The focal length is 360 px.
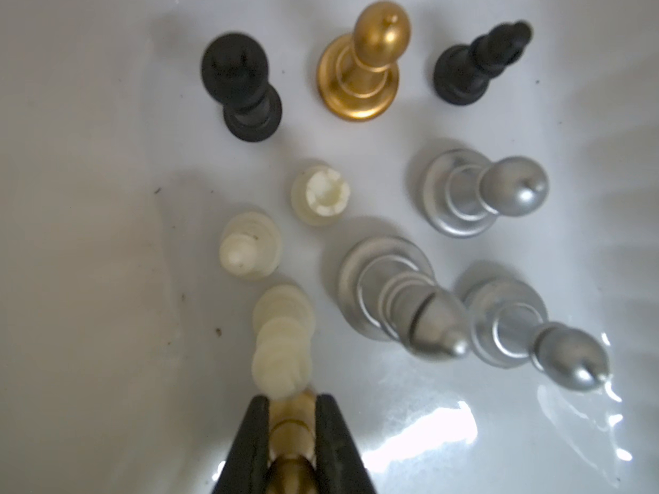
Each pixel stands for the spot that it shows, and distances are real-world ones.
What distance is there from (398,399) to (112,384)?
85mm

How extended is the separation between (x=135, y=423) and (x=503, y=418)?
112 mm

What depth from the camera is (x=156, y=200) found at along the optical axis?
110 mm

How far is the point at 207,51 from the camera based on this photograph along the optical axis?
0.224 ft

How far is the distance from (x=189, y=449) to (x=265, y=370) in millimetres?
57

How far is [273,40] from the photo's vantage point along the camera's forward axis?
108 millimetres

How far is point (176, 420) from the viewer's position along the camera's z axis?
110mm

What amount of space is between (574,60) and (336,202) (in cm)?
8.7

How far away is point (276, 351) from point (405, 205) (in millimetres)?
62

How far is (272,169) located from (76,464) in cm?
8.2

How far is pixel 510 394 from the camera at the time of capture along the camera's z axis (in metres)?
0.128

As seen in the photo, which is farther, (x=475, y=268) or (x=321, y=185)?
(x=475, y=268)

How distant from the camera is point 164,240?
11.1 centimetres

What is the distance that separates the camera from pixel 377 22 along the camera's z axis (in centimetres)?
7.7

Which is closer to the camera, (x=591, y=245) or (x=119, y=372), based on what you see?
(x=119, y=372)

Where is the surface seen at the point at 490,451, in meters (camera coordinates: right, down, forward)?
(0.051, 0.061, 0.129)

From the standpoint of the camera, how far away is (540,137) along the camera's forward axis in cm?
12.1

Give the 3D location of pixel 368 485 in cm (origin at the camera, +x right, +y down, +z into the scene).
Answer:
(0.7, 4.1, 7.2)

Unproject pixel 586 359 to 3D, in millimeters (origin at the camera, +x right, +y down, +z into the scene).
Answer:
(56, 23, 89)

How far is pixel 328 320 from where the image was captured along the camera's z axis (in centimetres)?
11.9

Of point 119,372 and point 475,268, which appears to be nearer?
point 119,372
